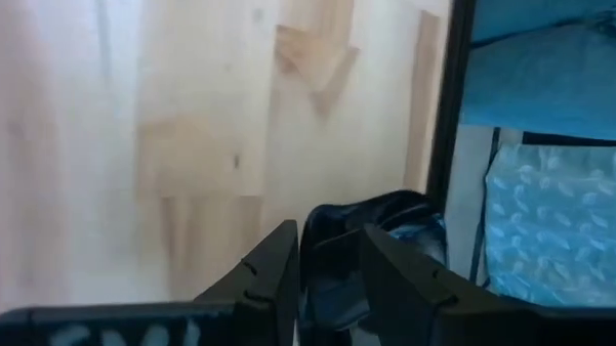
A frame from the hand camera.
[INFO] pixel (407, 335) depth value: 7 centimetres.
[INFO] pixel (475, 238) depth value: 186 centimetres.
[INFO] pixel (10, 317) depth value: 3 centimetres.
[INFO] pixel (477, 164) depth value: 175 centimetres.
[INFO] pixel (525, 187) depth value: 173 centimetres.
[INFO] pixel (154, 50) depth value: 10 centimetres.
